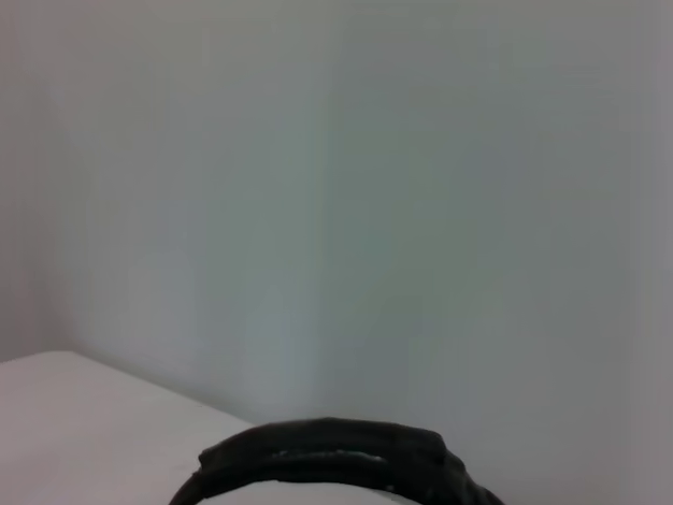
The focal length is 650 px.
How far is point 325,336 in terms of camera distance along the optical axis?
59.9 centimetres

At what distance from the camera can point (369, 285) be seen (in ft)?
1.84

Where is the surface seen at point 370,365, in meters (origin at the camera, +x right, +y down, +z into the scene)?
(0.030, 0.100, 0.570)

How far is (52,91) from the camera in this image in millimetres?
823

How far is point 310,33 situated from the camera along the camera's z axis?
0.56 m

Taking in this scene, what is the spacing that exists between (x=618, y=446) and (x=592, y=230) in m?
0.15

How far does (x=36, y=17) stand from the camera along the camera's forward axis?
82.0cm

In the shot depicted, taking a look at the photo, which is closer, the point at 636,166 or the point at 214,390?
the point at 636,166

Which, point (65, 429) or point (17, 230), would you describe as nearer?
point (65, 429)

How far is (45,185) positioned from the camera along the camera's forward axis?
871 millimetres

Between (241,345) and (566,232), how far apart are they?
0.36 meters

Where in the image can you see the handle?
(330, 461)

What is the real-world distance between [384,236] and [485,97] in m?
0.14

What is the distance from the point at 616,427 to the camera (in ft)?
1.45

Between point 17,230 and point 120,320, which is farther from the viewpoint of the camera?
point 17,230

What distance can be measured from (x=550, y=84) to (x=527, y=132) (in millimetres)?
35

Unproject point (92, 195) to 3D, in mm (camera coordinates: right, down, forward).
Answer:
(-297, -70, 807)

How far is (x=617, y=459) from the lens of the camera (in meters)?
0.44
